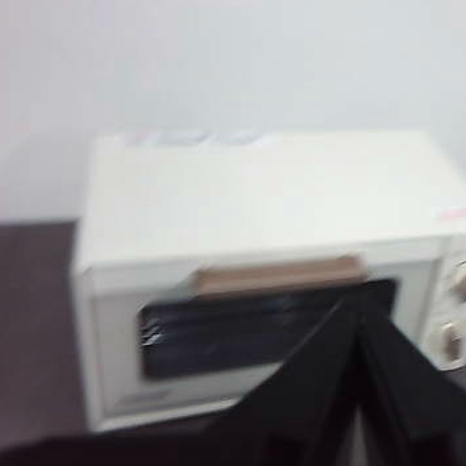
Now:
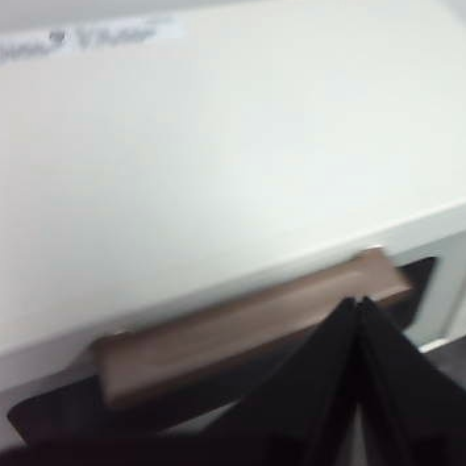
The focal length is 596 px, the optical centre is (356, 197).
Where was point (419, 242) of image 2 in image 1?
[384, 262]
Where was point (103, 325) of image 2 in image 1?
[201, 258]
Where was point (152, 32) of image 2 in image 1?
[256, 138]
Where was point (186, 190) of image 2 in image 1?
[254, 211]
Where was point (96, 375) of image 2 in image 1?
[189, 297]
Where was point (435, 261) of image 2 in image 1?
[397, 282]
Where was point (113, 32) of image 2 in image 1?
[230, 139]
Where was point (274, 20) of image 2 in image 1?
[323, 143]
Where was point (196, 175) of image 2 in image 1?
[261, 205]
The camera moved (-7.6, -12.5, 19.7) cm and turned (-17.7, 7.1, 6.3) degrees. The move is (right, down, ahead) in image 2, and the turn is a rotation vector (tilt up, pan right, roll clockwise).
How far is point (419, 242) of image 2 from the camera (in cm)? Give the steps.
Same point in image 1: (384, 262)
Lens distortion: small
Corrected for the turn = (384, 262) rotated by (17.7, -7.1, -6.3) degrees = (306, 77)
Disparity in y = 77 − 242 = -165 px
Pixels from centre = 77 − 197 = -120 px
Depth = (focal length × move down − pixels from centre × move ahead) ÷ disparity = (596 × (-12.5) − (-120) × 19.7) ÷ (-165) = (-7450 − (-2364)) ÷ (-165) = -5086 ÷ (-165) = 30.8 cm
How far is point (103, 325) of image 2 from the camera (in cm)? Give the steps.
Same point in image 1: (201, 258)
Lens distortion: small
Corrected for the turn = (201, 258) rotated by (17.7, -7.1, -6.3) degrees = (114, 93)
Disparity in y = 93 − 325 = -232 px
Pixels from centre = 93 − 197 = -104 px
Depth = (focal length × move down − pixels from centre × move ahead) ÷ disparity = (596 × (-12.5) − (-104) × 19.7) ÷ (-232) = (-7450 − (-2048.8)) ÷ (-232) = -5401.2 ÷ (-232) = 23.3 cm
